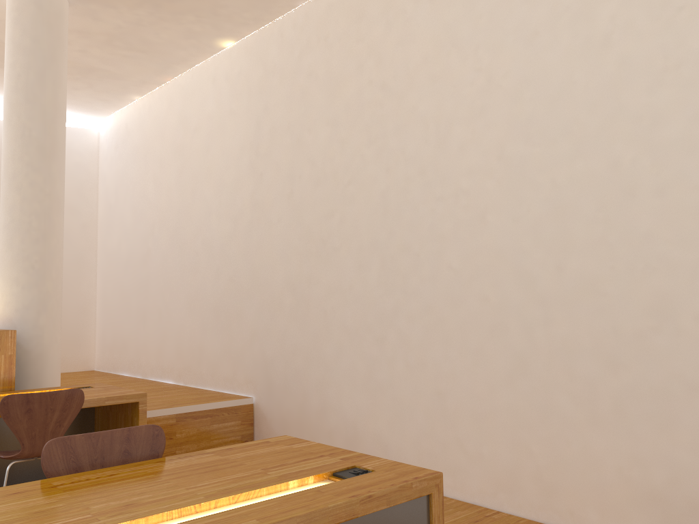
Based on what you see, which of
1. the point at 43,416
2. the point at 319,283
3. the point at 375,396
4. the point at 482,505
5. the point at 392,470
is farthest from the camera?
the point at 319,283

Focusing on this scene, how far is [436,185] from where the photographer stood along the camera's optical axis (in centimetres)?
362

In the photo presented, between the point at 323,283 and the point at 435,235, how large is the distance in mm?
1077

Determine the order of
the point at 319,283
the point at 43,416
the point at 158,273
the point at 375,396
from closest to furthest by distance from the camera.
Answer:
1. the point at 43,416
2. the point at 375,396
3. the point at 319,283
4. the point at 158,273

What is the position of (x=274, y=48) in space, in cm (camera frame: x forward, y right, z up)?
(498, -62, 176)

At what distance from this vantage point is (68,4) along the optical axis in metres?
4.77

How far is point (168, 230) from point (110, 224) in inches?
64.6

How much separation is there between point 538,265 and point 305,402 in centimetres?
215

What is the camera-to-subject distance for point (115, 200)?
7.42 metres

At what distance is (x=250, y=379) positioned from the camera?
5.04m

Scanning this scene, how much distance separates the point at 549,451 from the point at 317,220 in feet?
7.47

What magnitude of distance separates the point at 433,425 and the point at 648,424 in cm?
124

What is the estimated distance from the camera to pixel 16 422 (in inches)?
115

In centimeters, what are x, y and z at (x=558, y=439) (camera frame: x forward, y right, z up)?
(298, 102, -87)

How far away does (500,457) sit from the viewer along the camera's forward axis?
321cm

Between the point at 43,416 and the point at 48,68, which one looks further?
the point at 48,68

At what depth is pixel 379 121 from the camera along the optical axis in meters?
4.01

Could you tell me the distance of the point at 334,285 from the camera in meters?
4.28

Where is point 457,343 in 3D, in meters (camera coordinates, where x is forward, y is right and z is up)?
(3.46, 0.62, -0.47)

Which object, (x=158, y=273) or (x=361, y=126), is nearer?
(x=361, y=126)

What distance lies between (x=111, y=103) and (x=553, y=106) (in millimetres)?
5751

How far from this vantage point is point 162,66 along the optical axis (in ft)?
19.8

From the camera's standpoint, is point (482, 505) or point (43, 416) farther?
point (482, 505)
